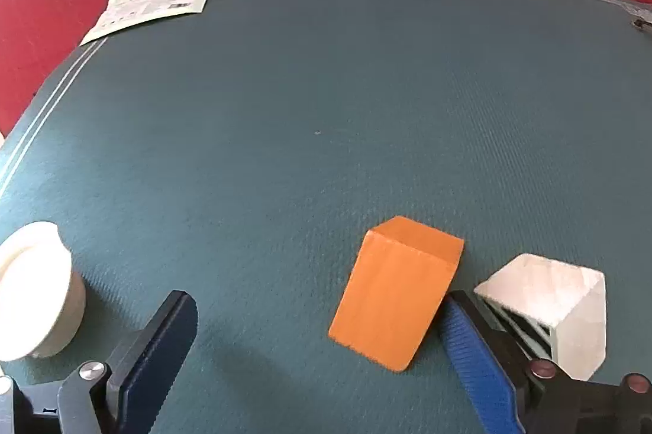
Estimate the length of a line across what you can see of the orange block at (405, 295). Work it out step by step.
True size ≈ 2.9 cm
Opposite edges: (351, 271), (438, 310)
Apparent size = √((438 − 351)² + (310 − 271)²) = 95 px
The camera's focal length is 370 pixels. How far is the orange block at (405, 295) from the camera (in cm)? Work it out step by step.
Distance = focal length × true size ÷ apparent size = 370 × 2.9 ÷ 95 = 11.3 cm
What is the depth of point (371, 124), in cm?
18.1
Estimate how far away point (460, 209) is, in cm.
14.5
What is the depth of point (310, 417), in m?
0.101
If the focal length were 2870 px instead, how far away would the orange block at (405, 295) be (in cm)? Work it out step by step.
Distance = focal length × true size ÷ apparent size = 2870 × 2.9 ÷ 95 = 87.6 cm
